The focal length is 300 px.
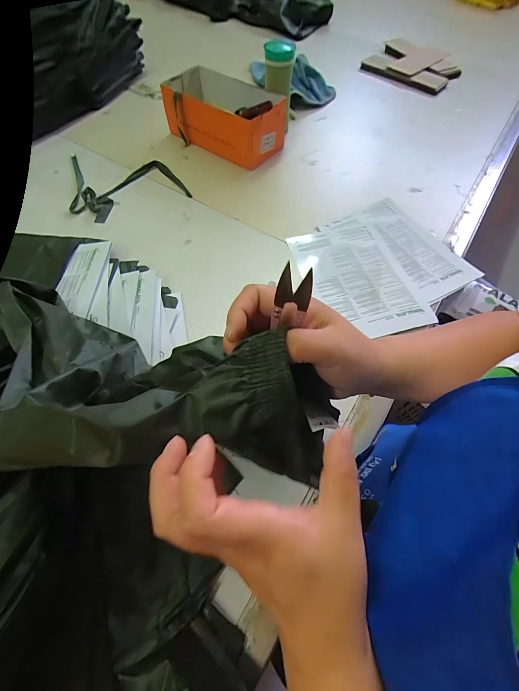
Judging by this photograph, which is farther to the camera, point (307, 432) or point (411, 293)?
point (411, 293)

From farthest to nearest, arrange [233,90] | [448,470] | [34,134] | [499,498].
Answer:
[34,134]
[233,90]
[448,470]
[499,498]

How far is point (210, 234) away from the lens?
2.172ft

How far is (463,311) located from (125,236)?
1.16 m

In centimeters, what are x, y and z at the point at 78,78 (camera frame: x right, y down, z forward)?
(-47.7, -70.4, 79.7)

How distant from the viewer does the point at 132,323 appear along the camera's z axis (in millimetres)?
536

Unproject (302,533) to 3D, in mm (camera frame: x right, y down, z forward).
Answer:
(22, 97, 155)

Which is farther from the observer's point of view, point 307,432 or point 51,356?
point 51,356

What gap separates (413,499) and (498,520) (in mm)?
44

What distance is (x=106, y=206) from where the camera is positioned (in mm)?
699

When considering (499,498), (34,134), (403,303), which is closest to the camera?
(499,498)

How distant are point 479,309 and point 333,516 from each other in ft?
4.25

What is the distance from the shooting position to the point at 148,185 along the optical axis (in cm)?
75.0

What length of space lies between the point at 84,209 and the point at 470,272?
86.5 centimetres

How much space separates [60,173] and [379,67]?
114.9cm

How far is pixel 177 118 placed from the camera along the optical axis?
77.6 centimetres

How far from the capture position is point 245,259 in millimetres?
629

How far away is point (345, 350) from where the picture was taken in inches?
7.57

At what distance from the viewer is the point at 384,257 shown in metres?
0.66

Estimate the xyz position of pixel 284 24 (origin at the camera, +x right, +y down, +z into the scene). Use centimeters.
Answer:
(8.4, -107.0, 100.7)

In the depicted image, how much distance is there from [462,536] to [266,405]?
0.12 metres

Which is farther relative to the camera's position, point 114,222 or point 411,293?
point 114,222

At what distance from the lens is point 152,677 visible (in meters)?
0.32
